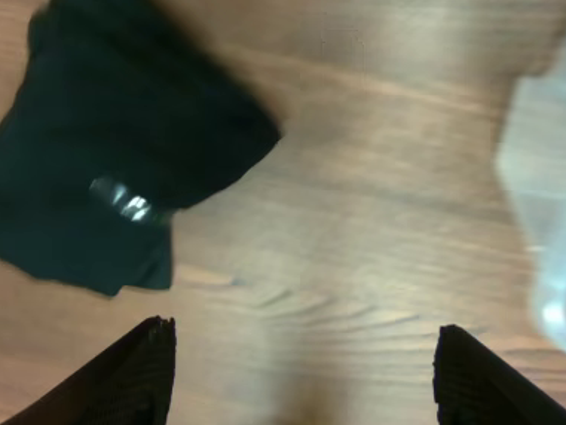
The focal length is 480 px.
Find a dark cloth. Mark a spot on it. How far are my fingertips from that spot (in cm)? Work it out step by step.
Where the fingertips would meet: at (298, 345), depth: about 9.5 cm
Dark cloth: at (132, 118), depth: about 29.1 cm
Forward = object depth - fingertip depth = 29.1 - 9.5 = 19.6 cm
Right of the fingertips: about -10.2 cm
Down from the fingertips: about -6.8 cm
Distance = sqrt(forward^2 + right^2 + down^2) = sqrt(19.6^2 + (-10.2)^2 + (-6.8)^2) = 23.1 cm
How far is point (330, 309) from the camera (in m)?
0.35
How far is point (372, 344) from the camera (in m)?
0.36
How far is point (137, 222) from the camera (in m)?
0.31
